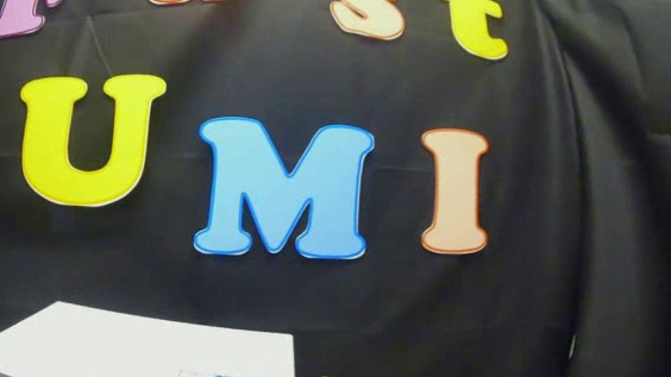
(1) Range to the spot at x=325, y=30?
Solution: 31.0 inches
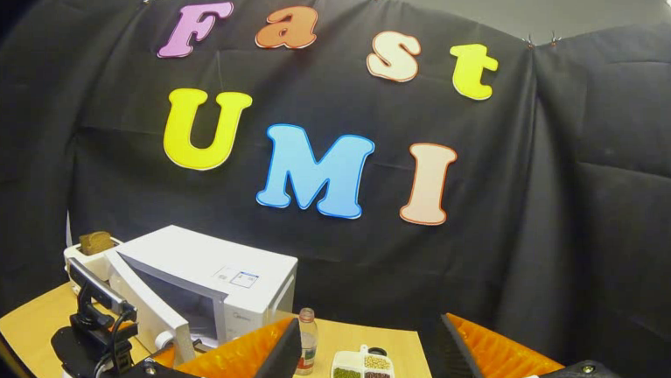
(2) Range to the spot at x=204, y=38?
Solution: 33.6 inches
